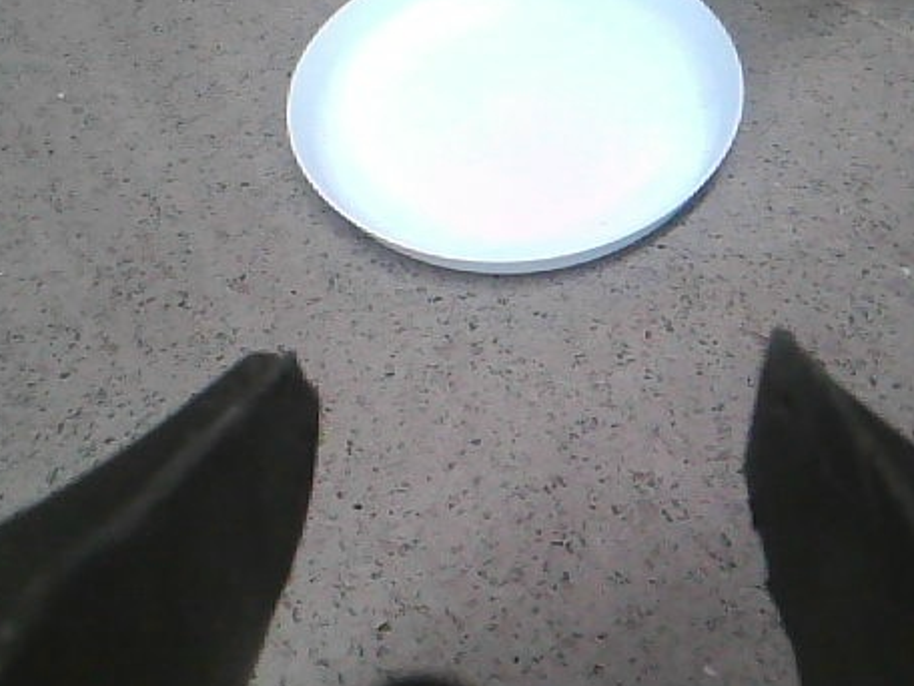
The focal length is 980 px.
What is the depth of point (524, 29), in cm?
44.3
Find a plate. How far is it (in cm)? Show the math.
Location: (512, 107)
Edge pixels: (287, 108), (742, 108)
Size in the image = 742 − 287 = 455 px
Actual size ≈ 18.1 cm
Depth = focal length × actual size ÷ size in the image = 980 × 18.1 ÷ 455 = 39.0 cm
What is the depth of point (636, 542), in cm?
29.4
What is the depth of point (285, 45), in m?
0.453
